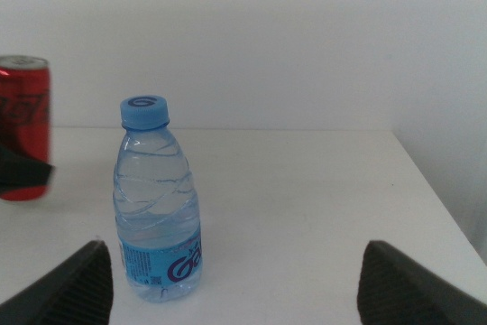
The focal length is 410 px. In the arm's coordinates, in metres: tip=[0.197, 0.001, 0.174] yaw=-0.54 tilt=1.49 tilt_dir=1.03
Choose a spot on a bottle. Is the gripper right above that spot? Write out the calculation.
Bottle: at (155, 198)
Spot straight below the gripper: below the picture
Error right in the picture ≈ -0.049 m
Error up in the picture ≈ 0.154 m
Picture right, in the arm's axes = (cos(yaw), sin(yaw)) = (cos(-0.54), sin(-0.54)) = (0.858, -0.514)
Picture up, in the arm's axes = (-sin(yaw), cos(yaw)) = (0.514, 0.858)
Move = error right · picture right + error up · picture up = -0.049 · (0.858, -0.514) + 0.154 · (0.514, 0.858) = (0.037, 0.157) m
Goal = tip + move = (0.197, 0.001) + (0.037, 0.157) = (0.234, 0.158) m
Distance to move = √(0.037² + 0.157²) = 0.161 m
Lined up (within 0.02 m)? 0.161 ≥ 0.02, so no
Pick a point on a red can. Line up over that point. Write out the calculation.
Red can: at (19, 71)
Spot straight below the gripper: below the picture
Error right in the picture ≈ -0.196 m
Error up in the picture ≈ 0.302 m
Picture right, in the arm's axes = (cos(yaw), sin(yaw)) = (cos(-0.54), sin(-0.54)) = (0.858, -0.514)
Picture up, in the arm's axes = (-sin(yaw), cos(yaw)) = (0.514, 0.858)
Move = error right · picture right + error up · picture up = -0.196 · (0.858, -0.514) + 0.302 · (0.514, 0.858) = (-0.013, 0.360) m
Goal = tip + move = (0.197, 0.001) + (-0.013, 0.360) = (0.184, 0.361) m
Distance to move = √((-0.013)² + 0.360²) = 0.360 m
Lined up before the move (within 0.02 m)? 0.360 ≥ 0.02, so no
